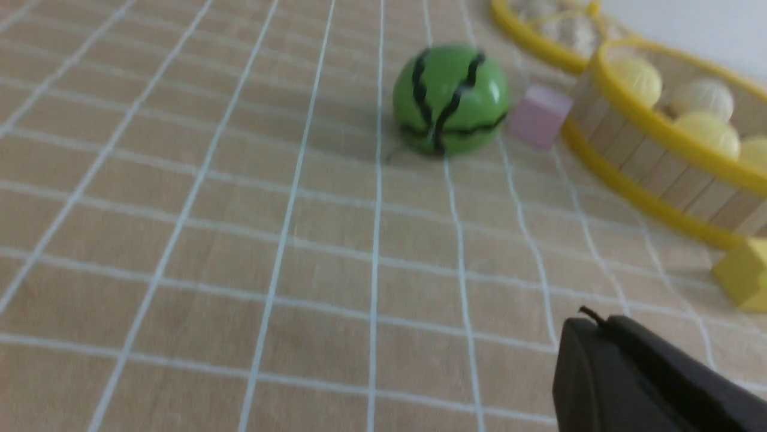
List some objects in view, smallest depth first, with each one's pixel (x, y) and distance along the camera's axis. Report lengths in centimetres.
1. green watermelon ball: [448, 100], 32.6 cm
2. round wicker basket: [638, 150], 38.6 cm
3. pale yellow ball: [708, 129], 39.4 cm
4. pink block: [538, 119], 40.9 cm
5. pale yellow ball: [639, 76], 43.6 cm
6. pale yellow ball: [712, 96], 46.3 cm
7. round wicker basket: [547, 50], 56.3 cm

